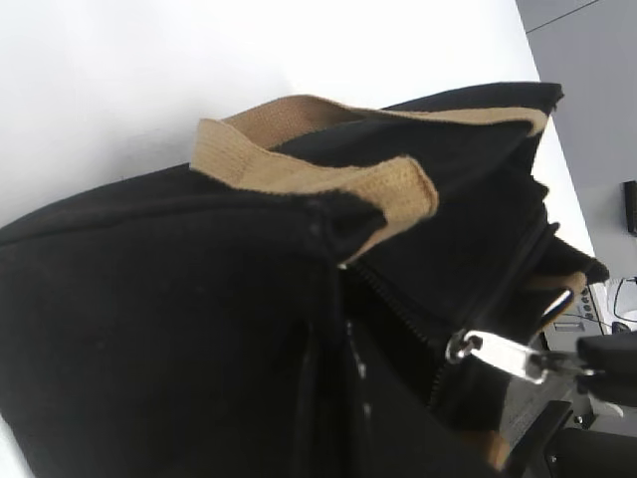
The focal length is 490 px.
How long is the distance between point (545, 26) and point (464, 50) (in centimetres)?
72.7

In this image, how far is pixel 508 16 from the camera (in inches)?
25.24

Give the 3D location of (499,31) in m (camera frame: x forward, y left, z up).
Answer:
(0.620, -0.224, 0.244)

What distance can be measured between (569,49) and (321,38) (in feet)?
3.090

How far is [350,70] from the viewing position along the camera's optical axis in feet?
1.460

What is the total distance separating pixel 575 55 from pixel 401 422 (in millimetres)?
1276

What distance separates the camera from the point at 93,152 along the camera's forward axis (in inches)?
11.72

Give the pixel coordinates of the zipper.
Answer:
(398,310)

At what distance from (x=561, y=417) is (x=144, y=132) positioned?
1.587 feet

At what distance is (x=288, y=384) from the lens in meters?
0.085

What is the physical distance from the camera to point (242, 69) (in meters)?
0.372

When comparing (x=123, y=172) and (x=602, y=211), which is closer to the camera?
(x=123, y=172)

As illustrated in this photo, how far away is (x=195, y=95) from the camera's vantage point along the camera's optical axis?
34.5cm

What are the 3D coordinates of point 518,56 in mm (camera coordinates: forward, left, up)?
(637, -255, 218)

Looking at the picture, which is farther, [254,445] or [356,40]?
[356,40]

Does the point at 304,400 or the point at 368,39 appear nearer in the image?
the point at 304,400

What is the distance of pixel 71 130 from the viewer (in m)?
0.292

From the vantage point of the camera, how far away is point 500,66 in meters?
0.609
